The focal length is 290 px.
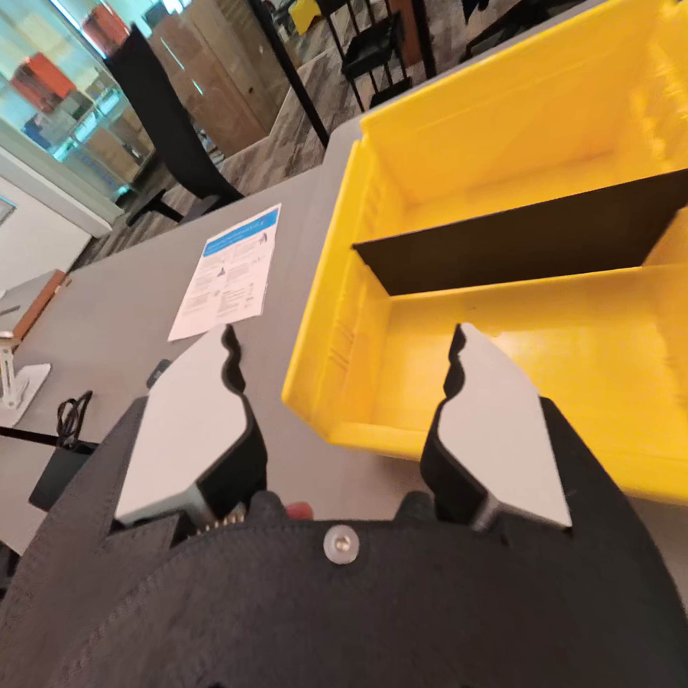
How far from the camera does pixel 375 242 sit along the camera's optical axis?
224mm

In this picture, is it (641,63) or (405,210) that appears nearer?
(641,63)

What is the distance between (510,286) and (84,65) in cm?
613.9

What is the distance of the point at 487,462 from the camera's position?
66 mm

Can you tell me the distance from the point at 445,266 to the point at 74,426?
28.85 inches

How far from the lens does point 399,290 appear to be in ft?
0.894

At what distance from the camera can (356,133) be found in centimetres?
49.2

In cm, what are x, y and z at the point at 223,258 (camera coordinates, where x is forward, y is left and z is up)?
(60.0, 25.0, 17.9)

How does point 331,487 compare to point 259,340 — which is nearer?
point 331,487

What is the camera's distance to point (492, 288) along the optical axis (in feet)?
0.802

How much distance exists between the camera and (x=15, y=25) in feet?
10.748

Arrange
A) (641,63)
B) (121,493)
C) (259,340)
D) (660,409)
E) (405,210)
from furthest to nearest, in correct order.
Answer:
(259,340)
(405,210)
(641,63)
(660,409)
(121,493)

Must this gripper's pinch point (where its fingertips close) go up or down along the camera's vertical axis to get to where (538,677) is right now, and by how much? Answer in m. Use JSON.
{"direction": "down", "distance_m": 0.053}

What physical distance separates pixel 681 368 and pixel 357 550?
0.720 ft

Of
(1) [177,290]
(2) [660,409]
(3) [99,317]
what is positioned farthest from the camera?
(3) [99,317]

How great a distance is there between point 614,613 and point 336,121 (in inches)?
111.70

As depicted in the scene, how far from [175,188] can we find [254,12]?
2.911 m

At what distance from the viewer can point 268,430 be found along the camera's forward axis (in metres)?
0.292

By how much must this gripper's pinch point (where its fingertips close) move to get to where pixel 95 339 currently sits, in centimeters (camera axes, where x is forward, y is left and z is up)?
(57.3, 61.5, 0.1)

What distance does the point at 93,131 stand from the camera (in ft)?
12.167

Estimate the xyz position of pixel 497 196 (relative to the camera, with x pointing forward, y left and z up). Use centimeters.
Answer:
(28.5, -15.2, 14.6)

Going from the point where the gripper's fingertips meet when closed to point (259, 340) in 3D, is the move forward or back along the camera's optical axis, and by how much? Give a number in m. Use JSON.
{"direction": "forward", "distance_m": 0.282}

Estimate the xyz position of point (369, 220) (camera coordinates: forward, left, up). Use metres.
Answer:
(0.263, -0.023, 0.112)

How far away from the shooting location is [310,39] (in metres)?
3.648

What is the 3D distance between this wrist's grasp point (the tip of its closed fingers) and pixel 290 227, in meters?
0.453

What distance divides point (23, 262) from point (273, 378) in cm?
496.6

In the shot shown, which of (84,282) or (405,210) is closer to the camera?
(405,210)
